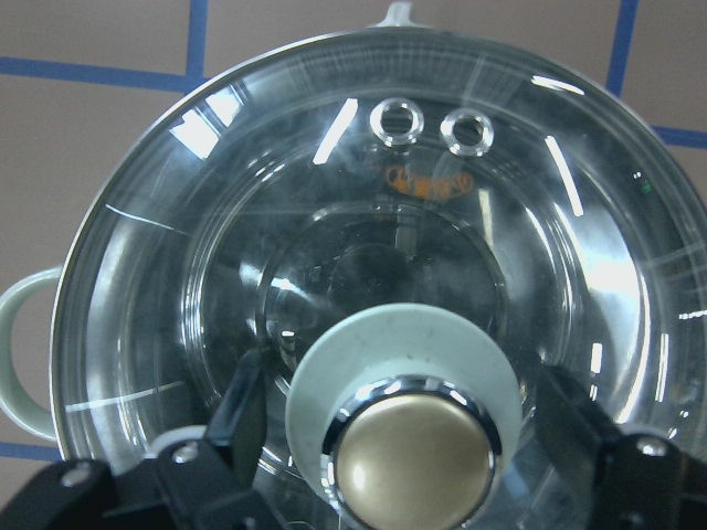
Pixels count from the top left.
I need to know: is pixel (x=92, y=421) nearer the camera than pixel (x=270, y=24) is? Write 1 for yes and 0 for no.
1
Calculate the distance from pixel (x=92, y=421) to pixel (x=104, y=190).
8.2cm
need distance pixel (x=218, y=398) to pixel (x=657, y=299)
16.6cm
